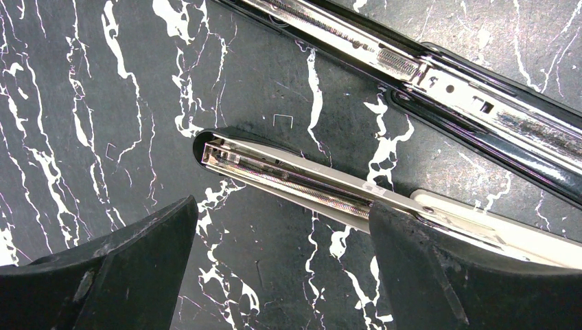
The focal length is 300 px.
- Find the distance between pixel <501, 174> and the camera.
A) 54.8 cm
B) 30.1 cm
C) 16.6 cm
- C
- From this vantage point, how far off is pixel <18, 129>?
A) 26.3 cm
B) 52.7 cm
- A
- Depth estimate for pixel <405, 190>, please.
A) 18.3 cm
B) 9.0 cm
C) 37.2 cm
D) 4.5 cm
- A
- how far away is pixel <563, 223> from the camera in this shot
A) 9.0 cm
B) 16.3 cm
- B
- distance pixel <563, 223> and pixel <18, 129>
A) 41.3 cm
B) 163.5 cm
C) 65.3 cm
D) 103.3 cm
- A
